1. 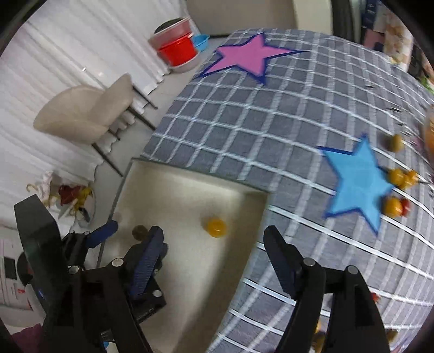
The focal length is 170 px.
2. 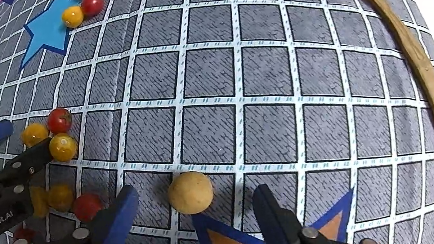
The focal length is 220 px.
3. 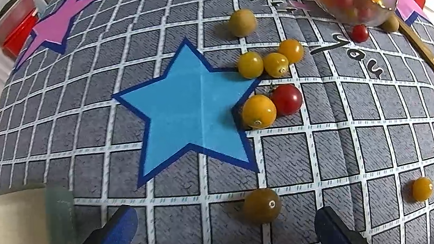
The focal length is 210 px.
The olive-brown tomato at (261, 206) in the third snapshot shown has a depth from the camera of 12.3 centimeters.
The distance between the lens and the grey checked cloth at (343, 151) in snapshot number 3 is 14.5 centimeters.
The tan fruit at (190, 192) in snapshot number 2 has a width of 2.6 centimeters.
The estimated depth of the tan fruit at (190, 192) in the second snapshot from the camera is 11.6 centimeters.
